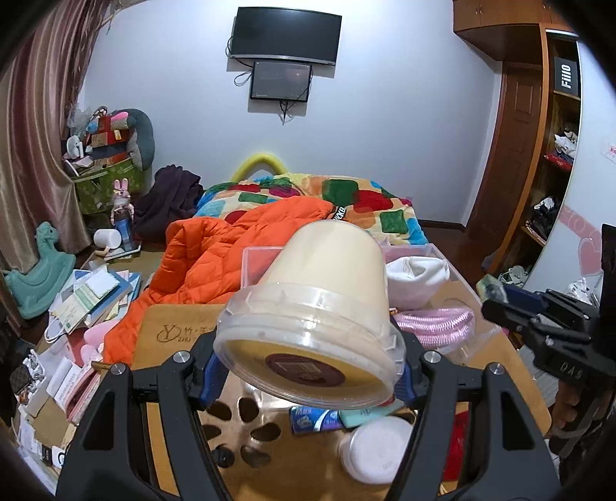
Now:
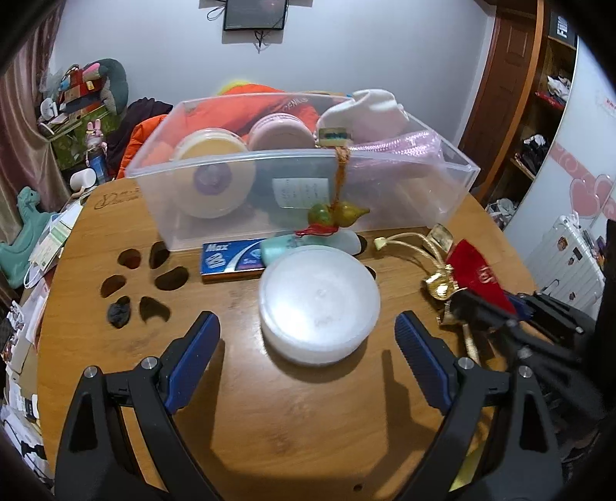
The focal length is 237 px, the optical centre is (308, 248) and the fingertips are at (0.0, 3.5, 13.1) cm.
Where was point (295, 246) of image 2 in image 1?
[366, 412]
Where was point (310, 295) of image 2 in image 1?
[382, 452]
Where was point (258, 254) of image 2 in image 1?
[335, 416]
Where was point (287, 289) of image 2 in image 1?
[367, 450]
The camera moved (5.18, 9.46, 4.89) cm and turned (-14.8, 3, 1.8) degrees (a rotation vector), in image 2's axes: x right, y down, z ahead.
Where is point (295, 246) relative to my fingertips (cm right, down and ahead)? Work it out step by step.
In image 1: (366, 412)
Lens distortion: too large to triangulate
Estimated depth ≈ 14.8 cm
Right of the camera = (x − centre x) × depth / focal length = (295 − 308) × 14.8 / 237 = -0.8 cm
Down from the camera = (y − centre y) × depth / focal length = (246 − 248) × 14.8 / 237 = -0.1 cm
From the fingertips = (right, down, depth) − fingertips = (-0.8, -0.1, 14.8) − (0.0, 3.5, 13.1) = (-0.8, -3.6, 1.7) cm
Between the fingers? no
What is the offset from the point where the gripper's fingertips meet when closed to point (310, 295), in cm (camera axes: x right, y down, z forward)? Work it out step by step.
In image 1: (382, 452)
Lens distortion: too large to triangulate
Estimated depth ≈ 11.4 cm
Right of the camera = (x − centre x) × depth / focal length = (310 − 308) × 11.4 / 237 = 0.1 cm
Down from the camera = (y − centre y) × depth / focal length = (295 − 248) × 11.4 / 237 = 2.3 cm
From the fingertips = (right, down, depth) − fingertips = (0.1, 2.3, 11.4) − (0.0, 3.5, 13.1) = (0.1, -1.2, -1.7) cm
Between the fingers? maybe
